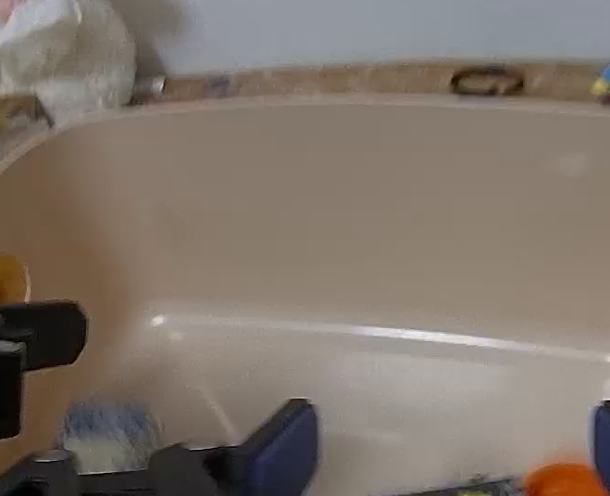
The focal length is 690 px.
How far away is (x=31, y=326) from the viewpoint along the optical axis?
0.176 m

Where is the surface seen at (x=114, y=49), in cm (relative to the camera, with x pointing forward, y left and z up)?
(59.2, 17.8, 17.5)

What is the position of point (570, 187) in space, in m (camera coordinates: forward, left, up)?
(0.250, -0.101, 0.024)

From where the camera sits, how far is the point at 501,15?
54.5 centimetres

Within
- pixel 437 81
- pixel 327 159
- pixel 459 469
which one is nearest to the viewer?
pixel 459 469

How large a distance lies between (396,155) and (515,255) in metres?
0.065

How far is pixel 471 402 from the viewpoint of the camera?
283mm

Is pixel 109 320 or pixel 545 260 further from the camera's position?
pixel 109 320

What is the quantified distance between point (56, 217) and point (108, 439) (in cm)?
10.8

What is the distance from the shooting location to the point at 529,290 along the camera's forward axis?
0.933 ft

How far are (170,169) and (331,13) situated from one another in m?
0.331

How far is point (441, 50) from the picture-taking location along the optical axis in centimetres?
58.0

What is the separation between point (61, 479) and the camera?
0.282 feet

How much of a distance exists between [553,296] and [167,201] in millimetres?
182

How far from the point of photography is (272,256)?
1.063 feet

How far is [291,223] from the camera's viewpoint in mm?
309

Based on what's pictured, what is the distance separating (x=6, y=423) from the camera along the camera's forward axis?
0.473 ft

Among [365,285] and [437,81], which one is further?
[437,81]

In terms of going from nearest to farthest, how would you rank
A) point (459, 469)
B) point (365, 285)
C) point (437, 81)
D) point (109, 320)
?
point (459, 469) → point (365, 285) → point (109, 320) → point (437, 81)

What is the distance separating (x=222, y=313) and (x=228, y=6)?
1.178ft

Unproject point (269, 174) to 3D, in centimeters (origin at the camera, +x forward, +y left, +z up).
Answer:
(29.9, 1.6, 3.1)

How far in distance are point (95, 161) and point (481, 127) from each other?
17.9 centimetres

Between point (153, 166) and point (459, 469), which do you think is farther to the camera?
point (153, 166)
